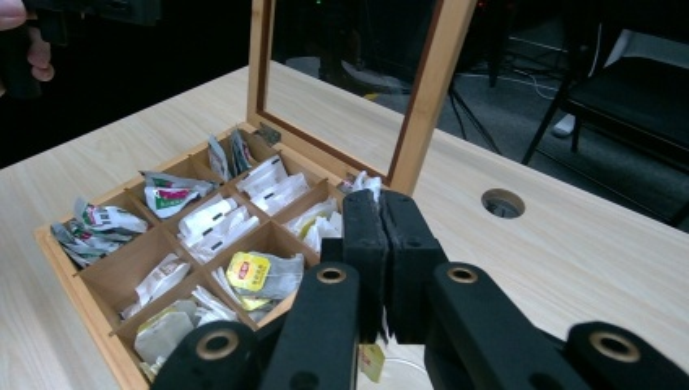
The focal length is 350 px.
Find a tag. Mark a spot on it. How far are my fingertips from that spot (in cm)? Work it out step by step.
Where the fingertips would meet: pixel (371, 215), depth ≈ 11.2 cm
Tag: pixel (247, 270), depth ≈ 28.6 cm
Ahead = object depth − fingertip depth = 28.6 − 11.2 = 17.4 cm
Right of the fingertips ≈ -8.7 cm
Down from the fingertips ≈ 5.5 cm
Total distance = √(ahead² + right² + down²) = √(17.4² + (-8.7)² + 5.5²) = 20.2 cm
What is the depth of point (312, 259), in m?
0.29
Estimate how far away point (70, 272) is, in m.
0.28
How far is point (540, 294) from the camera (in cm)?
33.4
